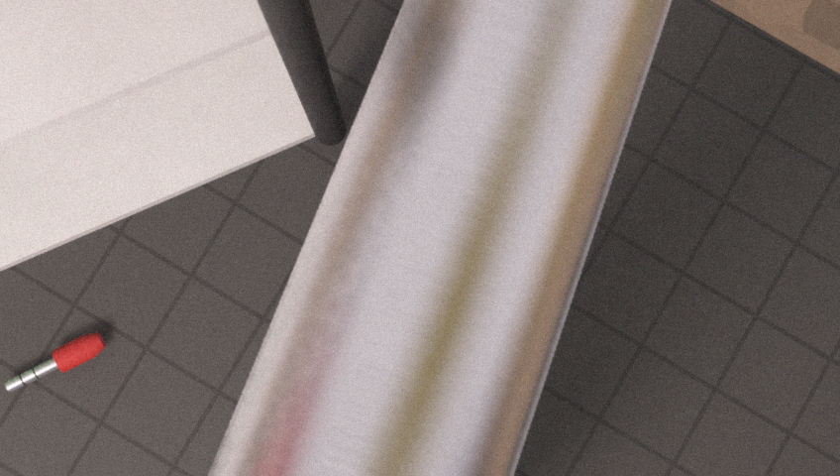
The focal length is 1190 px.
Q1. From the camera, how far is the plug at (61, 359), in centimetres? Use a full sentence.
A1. The camera sees the plug at (61, 359) at a depth of 61.6 cm.

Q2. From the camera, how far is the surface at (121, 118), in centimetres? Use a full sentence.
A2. The camera sees the surface at (121, 118) at a depth of 63.4 cm.

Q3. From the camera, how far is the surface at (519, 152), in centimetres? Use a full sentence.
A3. The camera sees the surface at (519, 152) at a depth of 27.6 cm.

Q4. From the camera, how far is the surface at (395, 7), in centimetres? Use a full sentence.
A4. The camera sees the surface at (395, 7) at a depth of 65.0 cm.

